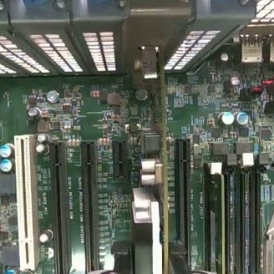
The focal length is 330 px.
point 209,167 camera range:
205 millimeters
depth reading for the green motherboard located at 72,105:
217 millimeters
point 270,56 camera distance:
206 millimeters
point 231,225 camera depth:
222 millimeters
